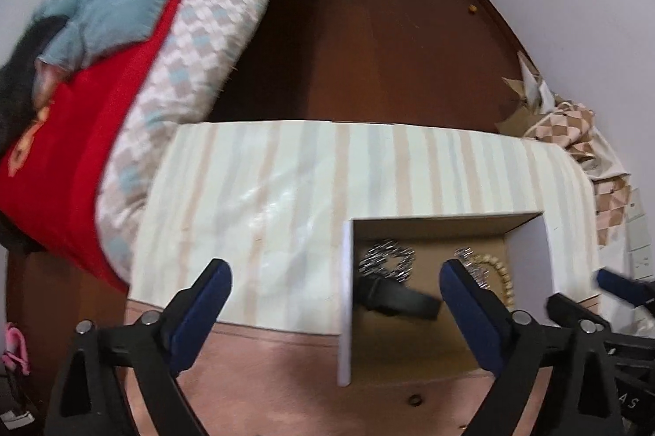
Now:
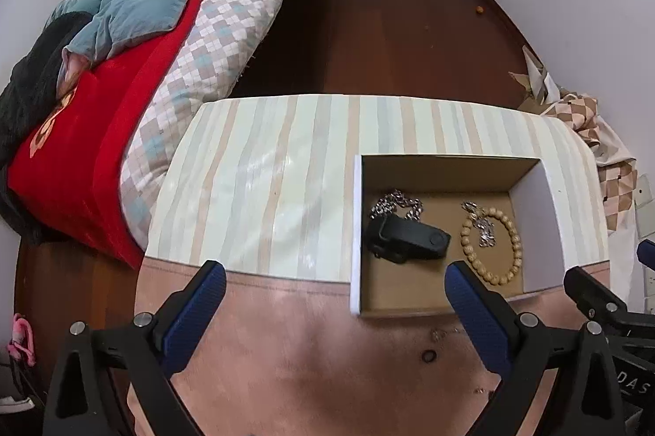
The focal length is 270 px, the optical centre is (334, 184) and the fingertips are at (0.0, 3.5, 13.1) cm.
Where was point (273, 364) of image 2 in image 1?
[264, 408]
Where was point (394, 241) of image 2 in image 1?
[385, 307]
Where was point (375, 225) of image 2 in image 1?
[364, 285]
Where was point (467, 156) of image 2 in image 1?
[466, 216]
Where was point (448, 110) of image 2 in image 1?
[445, 142]
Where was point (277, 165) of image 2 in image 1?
[259, 206]
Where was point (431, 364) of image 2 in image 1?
[417, 408]
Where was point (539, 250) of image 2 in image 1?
[530, 298]
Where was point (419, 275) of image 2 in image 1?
[410, 329]
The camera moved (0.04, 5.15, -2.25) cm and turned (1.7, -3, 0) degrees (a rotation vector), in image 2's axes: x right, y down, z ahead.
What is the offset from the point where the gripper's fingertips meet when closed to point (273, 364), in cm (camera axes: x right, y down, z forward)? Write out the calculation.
Match in image 1: (264, 408)
Lens distortion: too large to triangulate
Estimated depth ≈ 20.1 cm
Right of the camera ≈ -5.5 cm
Down from the camera ≈ 16.5 cm
From the fingertips = (right, down, depth) - fingertips = (-5.5, 16.5, 20.1) - (0.0, 3.5, 13.1) = (-5.5, 13.0, 7.0) cm
Between the fingers? no
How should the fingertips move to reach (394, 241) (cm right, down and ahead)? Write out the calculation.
Match in image 1: (385, 307)
Lens distortion: too large to triangulate
Estimated depth ≈ 20.1 cm
Right of the camera ≈ 4.7 cm
Down from the camera ≈ 4.4 cm
From the fingertips = (right, down, depth) - fingertips = (4.7, 4.4, 20.1) - (0.0, 3.5, 13.1) = (4.7, 0.9, 7.0) cm
Between the fingers? no
